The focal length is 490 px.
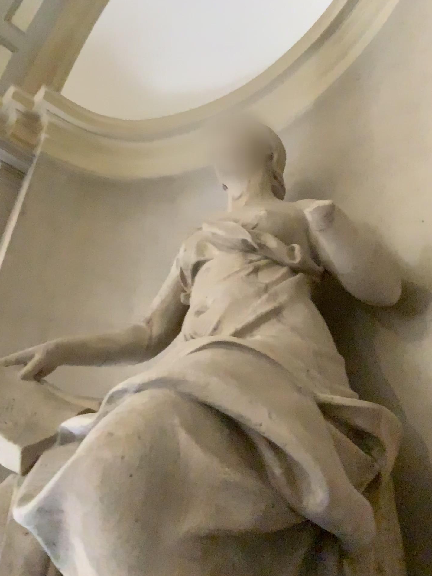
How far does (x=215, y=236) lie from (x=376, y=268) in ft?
2.24

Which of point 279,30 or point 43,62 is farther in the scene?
point 43,62

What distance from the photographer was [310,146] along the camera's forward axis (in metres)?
3.11

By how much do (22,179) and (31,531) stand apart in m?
3.02

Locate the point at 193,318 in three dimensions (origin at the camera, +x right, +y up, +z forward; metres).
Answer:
(-0.09, -0.11, 1.84)

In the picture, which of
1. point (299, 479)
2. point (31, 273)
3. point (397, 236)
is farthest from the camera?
point (31, 273)

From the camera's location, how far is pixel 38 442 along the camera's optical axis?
4.86 ft

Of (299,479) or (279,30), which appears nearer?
(299,479)

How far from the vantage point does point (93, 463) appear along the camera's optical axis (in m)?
0.94

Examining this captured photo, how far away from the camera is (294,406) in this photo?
1194mm

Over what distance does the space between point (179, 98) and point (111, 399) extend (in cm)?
369

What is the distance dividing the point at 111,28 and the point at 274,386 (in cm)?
436

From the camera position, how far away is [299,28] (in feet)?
12.4

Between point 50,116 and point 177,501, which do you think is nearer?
point 177,501

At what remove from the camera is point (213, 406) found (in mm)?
1075

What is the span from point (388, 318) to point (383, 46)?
1.66 meters

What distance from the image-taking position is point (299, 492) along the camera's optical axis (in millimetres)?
1040

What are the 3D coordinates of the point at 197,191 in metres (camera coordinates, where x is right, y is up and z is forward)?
(-0.14, 0.74, 3.70)

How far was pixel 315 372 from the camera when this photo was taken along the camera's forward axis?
4.66 feet

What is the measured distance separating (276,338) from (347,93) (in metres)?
2.07

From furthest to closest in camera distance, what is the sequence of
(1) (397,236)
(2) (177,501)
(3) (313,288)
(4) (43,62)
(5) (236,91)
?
(4) (43,62)
(5) (236,91)
(3) (313,288)
(1) (397,236)
(2) (177,501)

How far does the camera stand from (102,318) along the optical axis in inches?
125

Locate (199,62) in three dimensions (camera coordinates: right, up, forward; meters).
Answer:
(-0.14, 2.00, 4.30)
